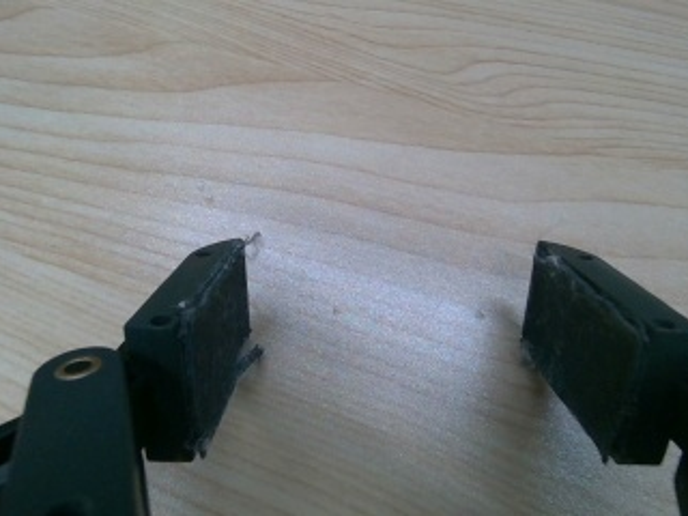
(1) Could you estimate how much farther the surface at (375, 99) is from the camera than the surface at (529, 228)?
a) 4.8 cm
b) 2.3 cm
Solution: b
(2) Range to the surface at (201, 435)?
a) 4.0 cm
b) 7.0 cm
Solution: b
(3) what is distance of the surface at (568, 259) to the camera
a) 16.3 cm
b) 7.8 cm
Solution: b
